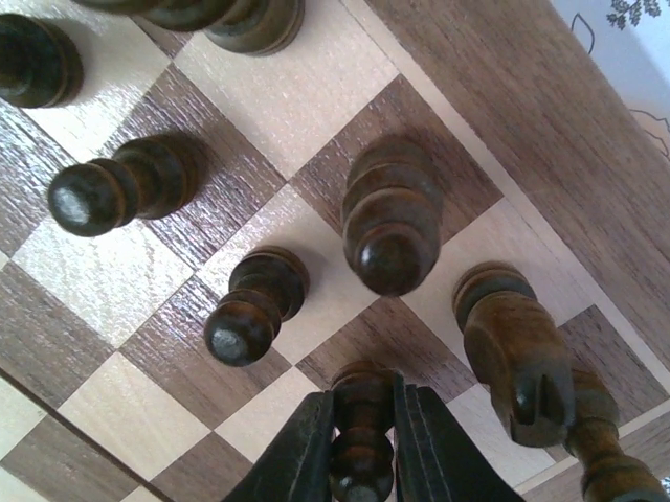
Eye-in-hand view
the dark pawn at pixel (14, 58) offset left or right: left 5.8 centimetres
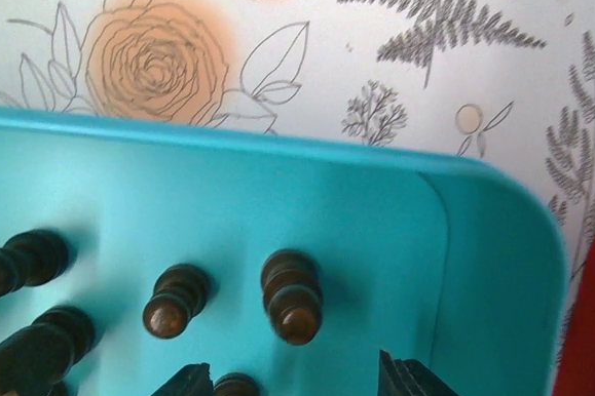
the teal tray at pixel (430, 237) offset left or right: right 3.7 centimetres
